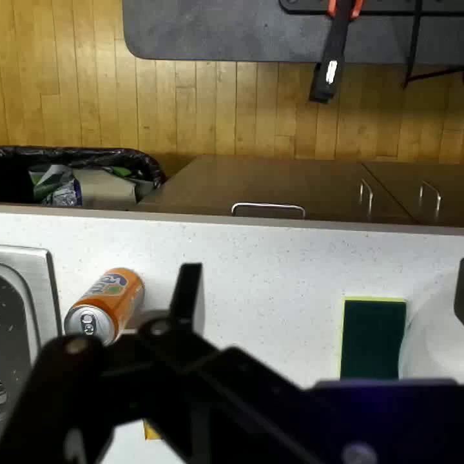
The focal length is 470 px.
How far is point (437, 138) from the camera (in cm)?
134.7
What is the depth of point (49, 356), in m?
0.10
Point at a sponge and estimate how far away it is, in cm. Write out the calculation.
Pixel: (374, 314)
Opposite edges: (342, 336), (401, 340)
Apparent size = sqrt((401 - 342)**2 + (340 - 336)**2) = 59 px
True size ~ 6.9 cm
Distance = focal length * true size / apparent size = 470 * 6.9 / 59 = 55.0 cm
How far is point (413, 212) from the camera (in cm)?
75.7
